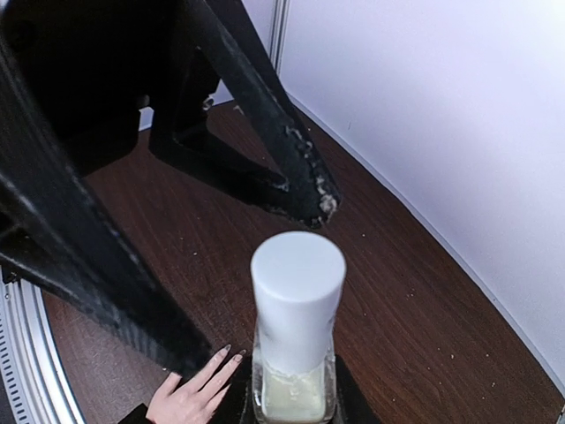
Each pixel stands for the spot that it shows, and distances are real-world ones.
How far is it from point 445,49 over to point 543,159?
24.9 cm
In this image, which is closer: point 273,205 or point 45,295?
point 273,205
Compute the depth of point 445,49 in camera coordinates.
42.1 cm
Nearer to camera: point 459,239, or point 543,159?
point 543,159
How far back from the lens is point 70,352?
33.9 cm
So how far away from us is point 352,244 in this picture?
53.5 cm
